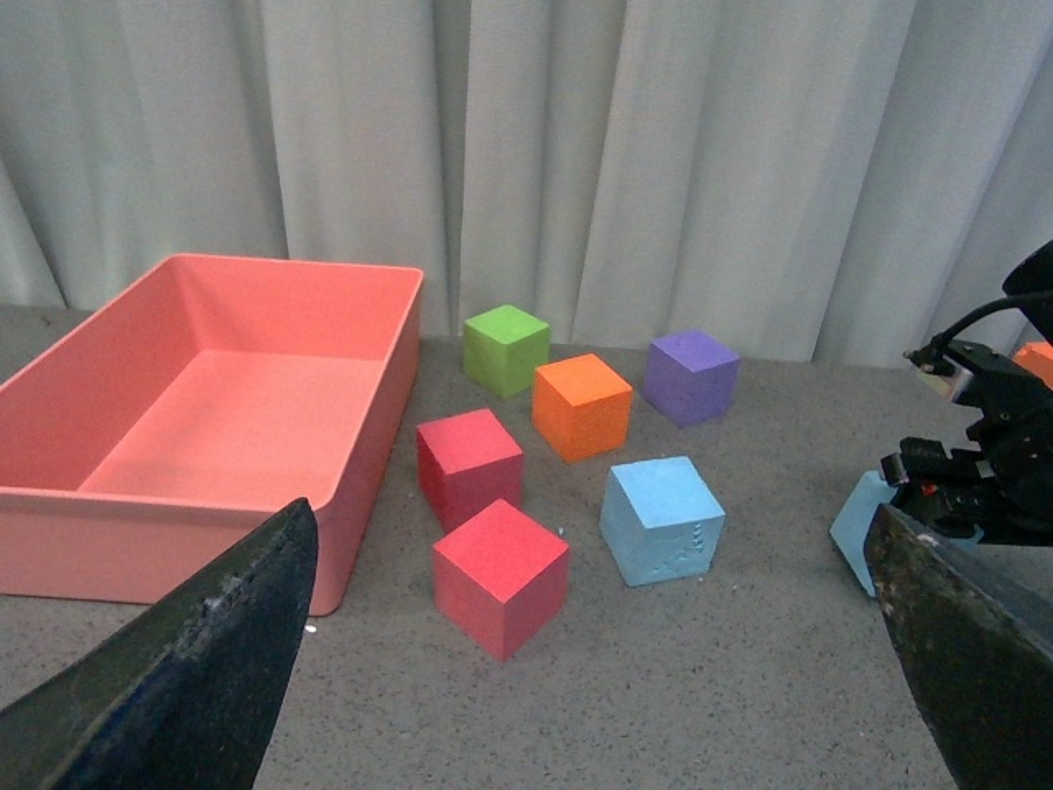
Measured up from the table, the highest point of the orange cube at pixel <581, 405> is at 6.2 centimeters.
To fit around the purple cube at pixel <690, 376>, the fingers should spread 7.9 centimeters.
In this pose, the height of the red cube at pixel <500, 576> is 5.9 centimeters.
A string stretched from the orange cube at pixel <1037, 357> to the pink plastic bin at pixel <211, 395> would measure 79.0 centimeters.
